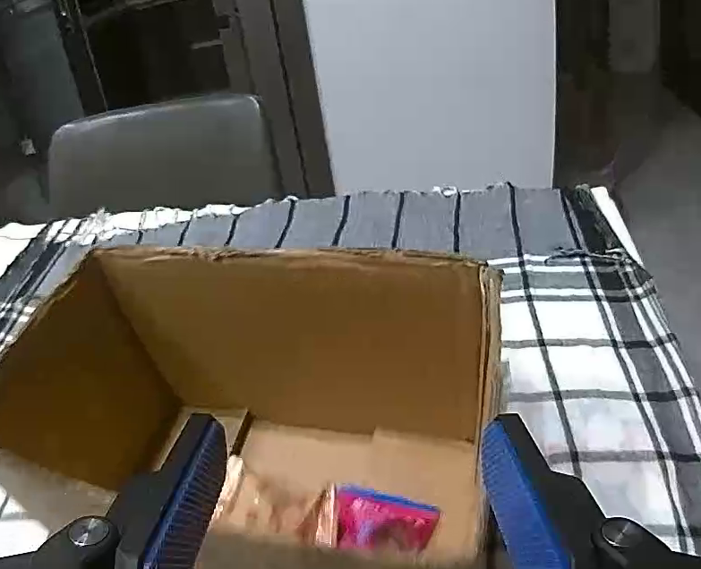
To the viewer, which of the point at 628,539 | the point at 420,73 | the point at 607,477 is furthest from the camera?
the point at 420,73

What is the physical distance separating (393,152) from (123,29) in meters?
2.619

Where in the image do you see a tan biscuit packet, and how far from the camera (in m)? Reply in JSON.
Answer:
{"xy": [270, 506], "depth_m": 0.286}

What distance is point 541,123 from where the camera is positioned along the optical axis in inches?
50.99

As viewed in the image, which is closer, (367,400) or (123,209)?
(367,400)

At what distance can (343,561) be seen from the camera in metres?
0.149

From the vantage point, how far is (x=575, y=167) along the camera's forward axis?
164.3cm

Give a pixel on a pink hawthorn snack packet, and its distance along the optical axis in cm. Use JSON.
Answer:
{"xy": [387, 524], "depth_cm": 27.7}

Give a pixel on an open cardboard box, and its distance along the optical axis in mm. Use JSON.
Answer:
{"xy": [311, 323], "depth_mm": 295}

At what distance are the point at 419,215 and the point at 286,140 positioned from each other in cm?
99.2

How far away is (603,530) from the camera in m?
0.075

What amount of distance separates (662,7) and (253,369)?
3.376 m

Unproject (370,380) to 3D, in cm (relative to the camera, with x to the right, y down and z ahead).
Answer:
(1.1, 5.5, 31.4)

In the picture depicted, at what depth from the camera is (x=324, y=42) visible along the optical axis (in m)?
1.235

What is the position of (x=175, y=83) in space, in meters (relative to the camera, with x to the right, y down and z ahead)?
(-1.122, -1.285, 3.255)

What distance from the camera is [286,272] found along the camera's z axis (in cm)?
27.4

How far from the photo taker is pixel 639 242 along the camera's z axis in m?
1.639

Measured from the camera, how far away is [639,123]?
232.8 centimetres

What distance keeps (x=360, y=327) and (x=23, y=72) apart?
171.7 centimetres
